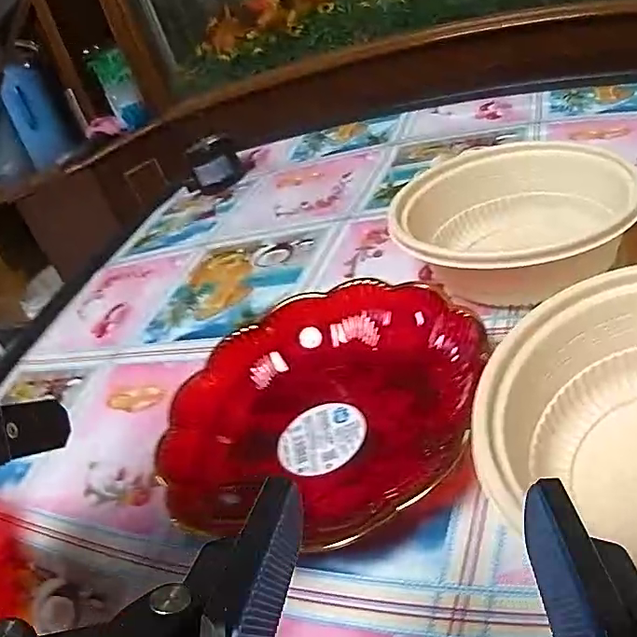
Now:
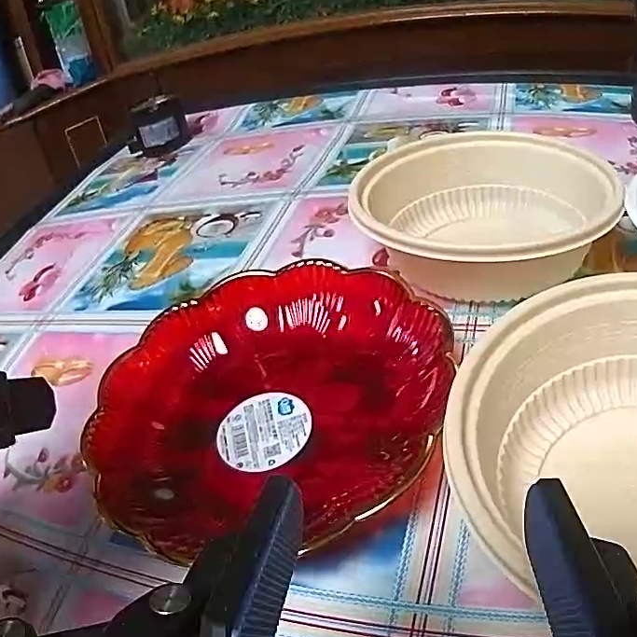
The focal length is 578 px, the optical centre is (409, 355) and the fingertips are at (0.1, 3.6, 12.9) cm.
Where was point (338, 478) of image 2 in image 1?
[389, 476]
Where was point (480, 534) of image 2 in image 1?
[511, 521]
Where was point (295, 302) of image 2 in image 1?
[345, 319]
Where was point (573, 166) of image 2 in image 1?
[598, 167]
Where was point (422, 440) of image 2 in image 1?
[457, 437]
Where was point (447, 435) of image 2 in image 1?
[474, 432]
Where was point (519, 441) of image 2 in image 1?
[554, 431]
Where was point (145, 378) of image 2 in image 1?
[210, 398]
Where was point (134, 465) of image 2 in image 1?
[204, 477]
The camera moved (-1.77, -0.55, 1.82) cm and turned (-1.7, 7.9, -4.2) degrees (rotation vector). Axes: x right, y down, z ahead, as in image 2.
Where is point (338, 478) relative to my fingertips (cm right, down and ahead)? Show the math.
Match in image 1: (389, 476)
Lens distortion: small
Without the rotation = (389, 476) rotated by (1.7, -7.9, 4.2) degrees = (300, 455)
Shift in x = 300 - 338 = -38 px
Pixels from centre = 300 - 409 = -109 px
Depth = (focal length * move right - pixels from centre * move ahead) / shift = (578 * (-1.77) - (-109) * 1.82) / (-38) = (-1023.06 - (-198.38)) / (-38) = -824.68 / (-38) = 21.7 cm
Right of the camera = (x - centre x) * depth / focal length = (338 - 409) * 21.7 / 578 = -2.7 cm
Down from the camera = (y - centre y) * depth / focal length = (478 - 355) * 21.7 / 578 = 4.6 cm
From the fingertips = (right, down, depth) - fingertips = (-2.7, 4.6, 21.7) - (0.1, 3.6, 12.9) = (-2.8, 1.0, 8.8) cm
Is that point where the fingertips would close? no
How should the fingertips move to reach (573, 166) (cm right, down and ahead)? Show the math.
Match in image 1: (598, 167)
Lens distortion: too large to triangulate
Depth by eye ~ 31.2 cm
Right of the camera ~ 9.5 cm
Down from the camera ~ -11.0 cm
From the fingertips = (right, down, depth) - fingertips = (9.5, -11.0, 31.2) - (0.1, 3.6, 12.9) = (9.4, -14.6, 18.3) cm
Is that point where the fingertips would close? no
